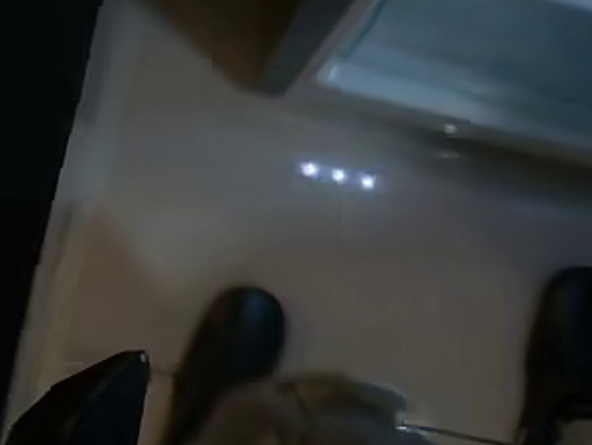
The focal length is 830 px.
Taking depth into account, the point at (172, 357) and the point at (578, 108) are 36.1cm apart.
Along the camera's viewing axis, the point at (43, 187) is 63.3cm out.
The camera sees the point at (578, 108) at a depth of 60.5cm.
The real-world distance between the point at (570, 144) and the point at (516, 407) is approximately 22.3cm.
